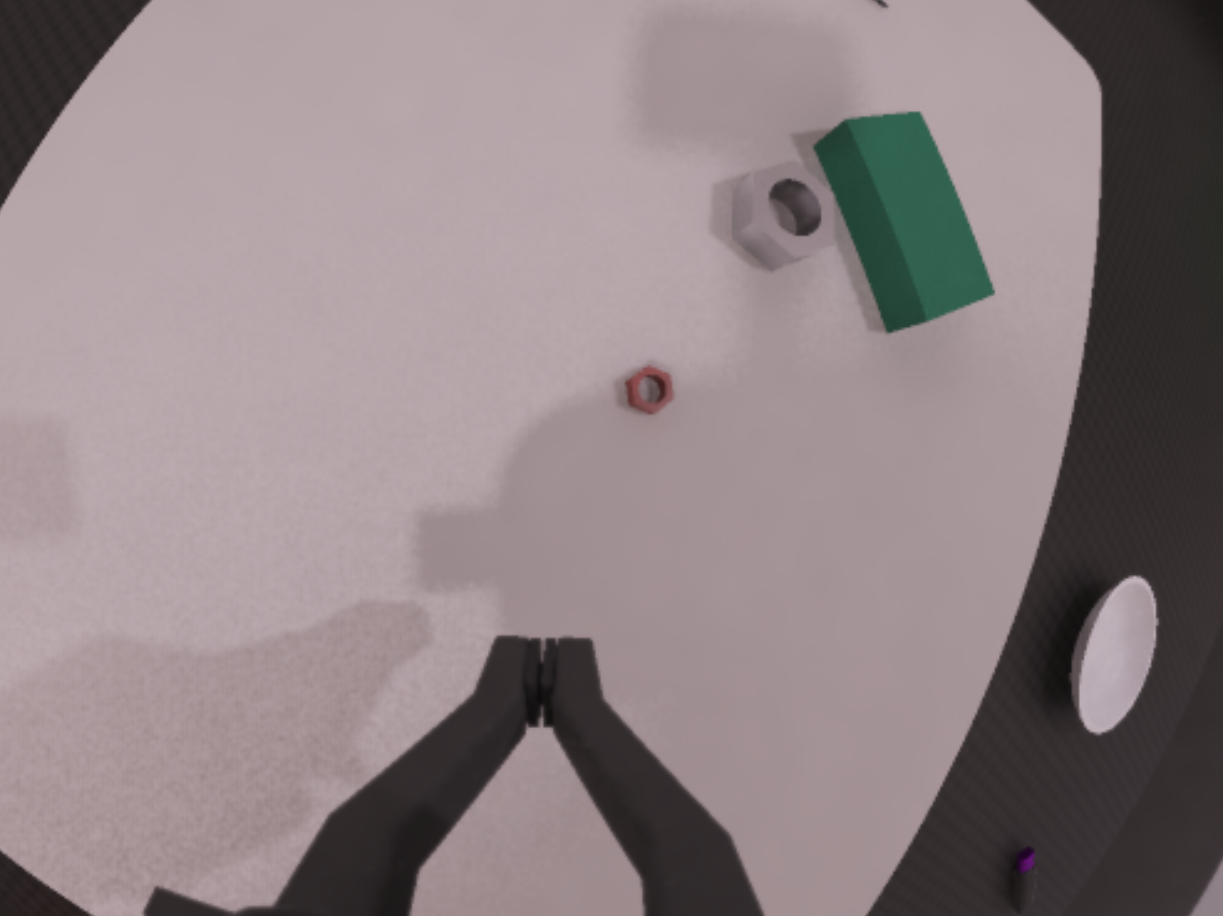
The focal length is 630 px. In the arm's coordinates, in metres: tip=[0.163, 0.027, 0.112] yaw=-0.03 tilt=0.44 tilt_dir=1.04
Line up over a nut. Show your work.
Nut: at (663, 386)
Where the gripper would land: (516, 601)
Error right in the picture ~ 0.044 m
Error up in the picture ~ 0.066 m
Picture right, in the arm's axes = (cos(yaw), sin(yaw)) = (cos(-0.03), sin(-0.03)) = (1.000, -0.030)
Picture up, in the arm's axes = (-sin(yaw), cos(yaw)) = (0.030, 1.000)
Move = error right * picture right + error up * picture up = 0.044 * (1.000, -0.030) + 0.066 * (0.030, 1.000) = (0.046, 0.065) m
Target = tip + move = (0.163, 0.027) + (0.046, 0.065) = (0.209, 0.092) m
Distance to move = sqrt(0.046**2 + 0.065**2) = 0.080 m
Lined up already (within 0.02 m)? 0.080 >= 0.02, so no
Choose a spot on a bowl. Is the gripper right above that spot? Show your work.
Bowl: at (1115, 654)
Where the gripper would land: (516, 601)
Error right in the picture ~ 0.315 m
Error up in the picture ~ -0.070 m
Picture right, in the arm's axes = (cos(yaw), sin(yaw)) = (cos(-0.03), sin(-0.03)) = (1.000, -0.030)
Picture up, in the arm's axes = (-sin(yaw), cos(yaw)) = (0.030, 1.000)
Move = error right * picture right + error up * picture up = 0.315 * (1.000, -0.030) + (-0.070) * (0.030, 1.000) = (0.313, -0.079) m
Target = tip + move = (0.163, 0.027) + (0.313, -0.079) = (0.476, -0.052) m
Distance to move = sqrt(0.313**2 + (-0.079)**2) = 0.323 m
Lined up (within 0.02 m)? 0.323 >= 0.02, so no
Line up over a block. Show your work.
Block: at (904, 217)
Where the gripper would land: (516, 601)
Error right in the picture ~ 0.131 m
Error up in the picture ~ 0.129 m
Picture right, in the arm's axes = (cos(yaw), sin(yaw)) = (cos(-0.03), sin(-0.03)) = (1.000, -0.030)
Picture up, in the arm's axes = (-sin(yaw), cos(yaw)) = (0.030, 1.000)
Move = error right * picture right + error up * picture up = 0.131 * (1.000, -0.030) + 0.129 * (0.030, 1.000) = (0.135, 0.125) m
Target = tip + move = (0.163, 0.027) + (0.135, 0.125) = (0.298, 0.152) m
Distance to move = sqrt(0.135**2 + 0.125**2) = 0.184 m
Lined up already (within 0.02 m)? 0.184 >= 0.02, so no
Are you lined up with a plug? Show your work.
Plug: at (1023, 880)
Where the gripper would land: (516, 601)
Error right in the picture ~ 0.257 m
Error up in the picture ~ -0.191 m
Picture right, in the arm's axes = (cos(yaw), sin(yaw)) = (cos(-0.03), sin(-0.03)) = (1.000, -0.030)
Picture up, in the arm's axes = (-sin(yaw), cos(yaw)) = (0.030, 1.000)
Move = error right * picture right + error up * picture up = 0.257 * (1.000, -0.030) + (-0.191) * (0.030, 1.000) = (0.251, -0.199) m
Target = tip + move = (0.163, 0.027) + (0.251, -0.199) = (0.414, -0.172) m
Distance to move = sqrt(0.251**2 + (-0.199)**2) = 0.320 m
Lined up (within 0.02 m)? 0.320 >= 0.02, so no
